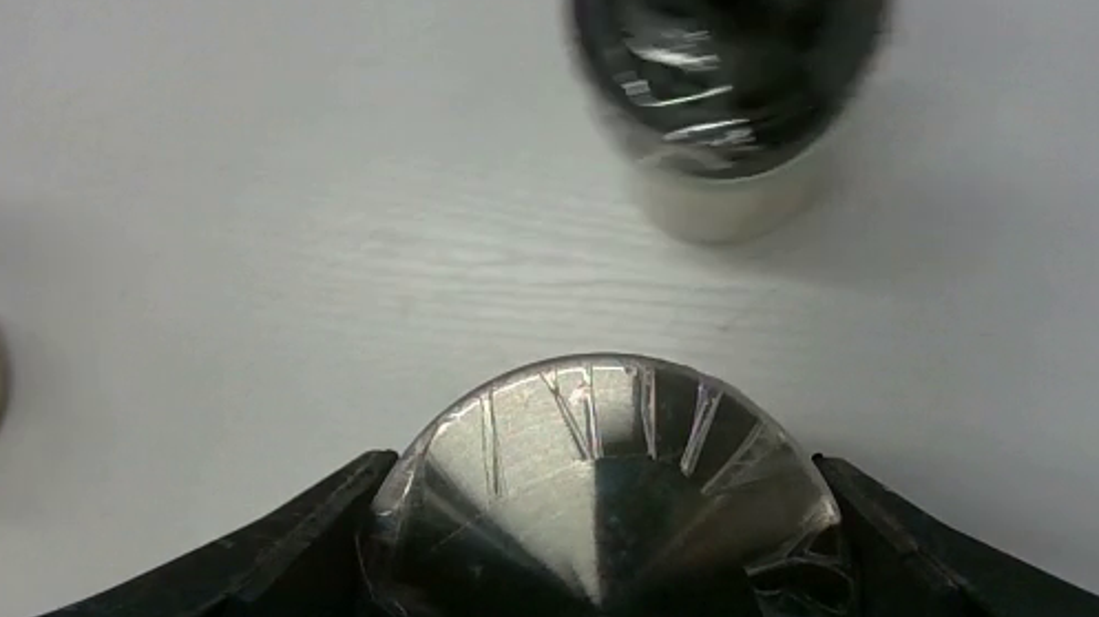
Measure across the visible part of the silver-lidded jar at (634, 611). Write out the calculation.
Physical size ≈ 6.0 cm
Edge pixels: (370, 611), (854, 611)
Apparent size = 854 - 370 = 484 px
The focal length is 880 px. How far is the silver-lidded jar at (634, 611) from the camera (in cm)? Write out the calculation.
Distance from the camera = focal length · physical size / apparent size = 880 · 6.0 / 484 = 10.9 cm
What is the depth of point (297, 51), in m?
0.286
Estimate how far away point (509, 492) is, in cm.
10.6
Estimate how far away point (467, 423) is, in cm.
11.0
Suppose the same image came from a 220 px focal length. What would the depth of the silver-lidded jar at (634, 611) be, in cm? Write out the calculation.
Distance from the camera = focal length · physical size / apparent size = 220 · 6.0 / 484 = 2.7 cm
